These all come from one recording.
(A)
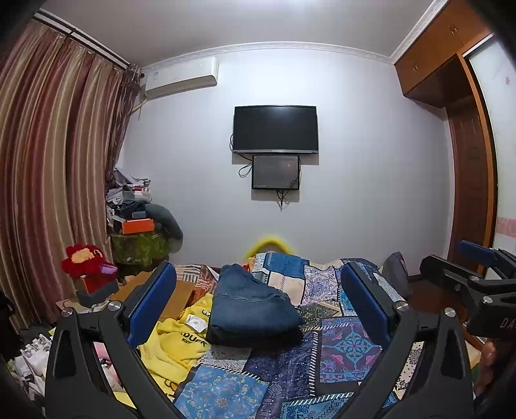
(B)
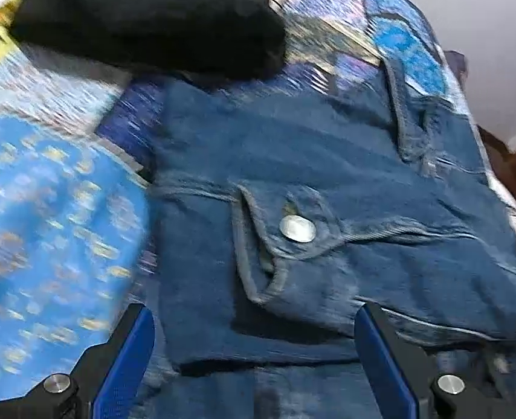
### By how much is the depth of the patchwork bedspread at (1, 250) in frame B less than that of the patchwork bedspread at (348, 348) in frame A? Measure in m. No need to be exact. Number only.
0.2

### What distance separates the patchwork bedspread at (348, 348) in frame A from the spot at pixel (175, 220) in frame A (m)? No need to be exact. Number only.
1.8

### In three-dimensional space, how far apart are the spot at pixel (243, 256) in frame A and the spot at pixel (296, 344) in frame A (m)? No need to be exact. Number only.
1.3

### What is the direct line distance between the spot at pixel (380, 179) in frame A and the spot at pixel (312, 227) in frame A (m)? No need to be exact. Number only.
0.8

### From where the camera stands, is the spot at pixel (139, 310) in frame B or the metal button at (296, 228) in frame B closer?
spot at pixel (139, 310) in frame B

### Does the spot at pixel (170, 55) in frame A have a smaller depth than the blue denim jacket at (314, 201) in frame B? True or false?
false

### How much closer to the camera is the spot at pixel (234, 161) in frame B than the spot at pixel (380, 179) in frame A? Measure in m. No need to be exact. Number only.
1.3

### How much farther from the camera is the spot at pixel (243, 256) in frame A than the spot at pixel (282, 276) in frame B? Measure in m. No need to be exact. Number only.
1.6

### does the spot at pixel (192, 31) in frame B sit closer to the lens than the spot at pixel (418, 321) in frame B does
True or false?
false

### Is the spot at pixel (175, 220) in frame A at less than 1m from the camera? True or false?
false

